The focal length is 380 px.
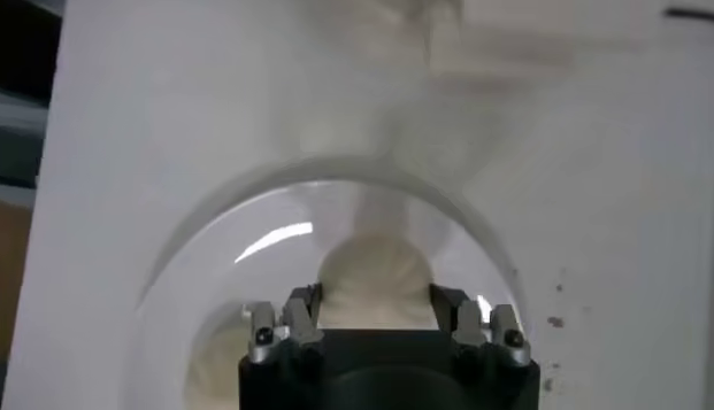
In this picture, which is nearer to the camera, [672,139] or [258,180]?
[258,180]

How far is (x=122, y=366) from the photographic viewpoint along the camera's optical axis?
0.986 ft

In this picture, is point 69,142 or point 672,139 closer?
point 69,142

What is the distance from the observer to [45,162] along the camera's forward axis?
29.9 cm

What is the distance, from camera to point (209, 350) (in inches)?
11.47

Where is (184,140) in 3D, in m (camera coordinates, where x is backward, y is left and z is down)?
(-0.309, 0.142, -0.053)

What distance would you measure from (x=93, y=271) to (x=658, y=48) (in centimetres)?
53.7

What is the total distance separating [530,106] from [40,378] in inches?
18.34

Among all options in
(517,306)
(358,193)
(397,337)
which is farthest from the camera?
(517,306)

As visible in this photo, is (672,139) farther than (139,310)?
Yes

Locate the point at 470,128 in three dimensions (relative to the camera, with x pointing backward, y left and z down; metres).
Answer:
(-0.332, -0.100, -0.068)

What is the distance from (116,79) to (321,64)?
0.548 ft

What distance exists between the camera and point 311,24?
0.320 m

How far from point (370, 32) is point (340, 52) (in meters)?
0.032

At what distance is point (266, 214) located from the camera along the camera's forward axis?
0.293 metres

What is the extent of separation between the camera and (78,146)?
30.1cm

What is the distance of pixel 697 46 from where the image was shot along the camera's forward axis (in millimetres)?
355

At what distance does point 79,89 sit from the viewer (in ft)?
0.992

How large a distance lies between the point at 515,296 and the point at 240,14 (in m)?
0.340

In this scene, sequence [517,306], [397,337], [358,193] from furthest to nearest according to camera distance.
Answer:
[517,306] → [358,193] → [397,337]

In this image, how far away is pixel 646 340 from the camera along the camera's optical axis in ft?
1.130

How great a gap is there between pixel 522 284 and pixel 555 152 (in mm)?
123

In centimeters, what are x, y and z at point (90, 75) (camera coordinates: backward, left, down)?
(-30.3, 21.6, -10.5)
